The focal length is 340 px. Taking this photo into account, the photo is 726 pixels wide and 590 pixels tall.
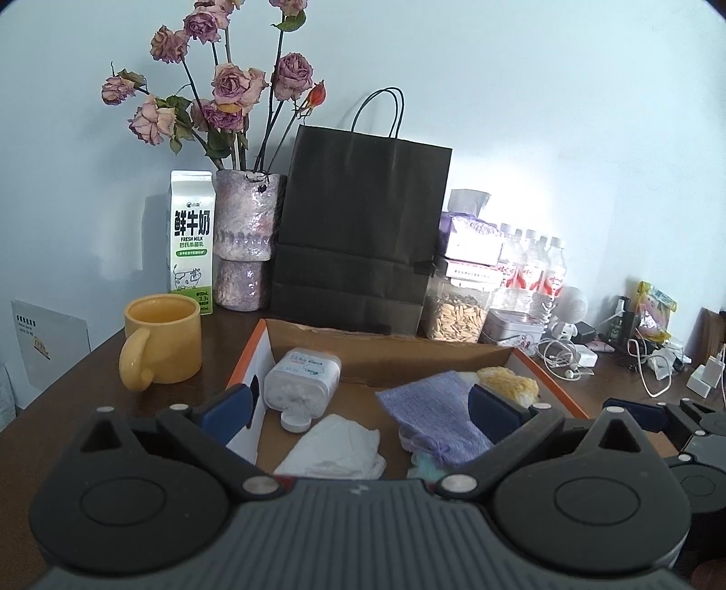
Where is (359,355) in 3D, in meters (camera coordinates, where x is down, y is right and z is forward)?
(0.062, -0.002, 0.400)

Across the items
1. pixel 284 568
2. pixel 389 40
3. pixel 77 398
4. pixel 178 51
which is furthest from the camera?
pixel 389 40

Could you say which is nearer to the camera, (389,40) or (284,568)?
(284,568)

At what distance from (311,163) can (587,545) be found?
21.62 inches

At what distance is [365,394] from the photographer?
0.393m

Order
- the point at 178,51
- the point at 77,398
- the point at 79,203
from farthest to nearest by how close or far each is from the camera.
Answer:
the point at 79,203, the point at 178,51, the point at 77,398

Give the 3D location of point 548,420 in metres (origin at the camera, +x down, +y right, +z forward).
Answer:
(0.035, 0.056, 0.085)

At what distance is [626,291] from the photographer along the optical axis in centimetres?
69.0

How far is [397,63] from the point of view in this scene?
0.528 metres

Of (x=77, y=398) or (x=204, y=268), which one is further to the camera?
(x=204, y=268)

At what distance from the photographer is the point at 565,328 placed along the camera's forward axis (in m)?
0.654

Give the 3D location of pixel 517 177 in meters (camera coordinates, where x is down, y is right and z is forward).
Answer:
(-0.255, 0.320, 0.604)

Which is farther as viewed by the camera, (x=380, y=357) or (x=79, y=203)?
(x=79, y=203)

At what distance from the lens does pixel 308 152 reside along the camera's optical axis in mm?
499

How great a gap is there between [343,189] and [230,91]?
236mm

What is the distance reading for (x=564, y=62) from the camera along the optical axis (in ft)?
1.684

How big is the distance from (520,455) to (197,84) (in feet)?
2.448

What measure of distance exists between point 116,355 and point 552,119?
34.91 inches

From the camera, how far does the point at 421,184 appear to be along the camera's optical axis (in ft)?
1.665

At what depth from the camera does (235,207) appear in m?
0.497

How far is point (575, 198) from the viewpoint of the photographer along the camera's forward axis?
2.025 feet

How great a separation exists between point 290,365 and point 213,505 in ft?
0.947

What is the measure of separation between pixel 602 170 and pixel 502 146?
280mm
